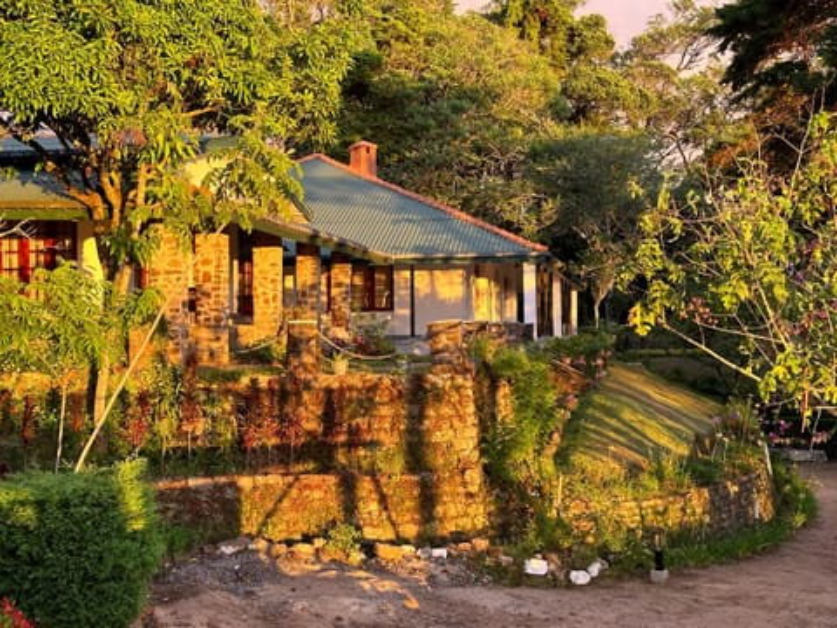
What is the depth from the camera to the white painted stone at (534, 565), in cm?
1211.7
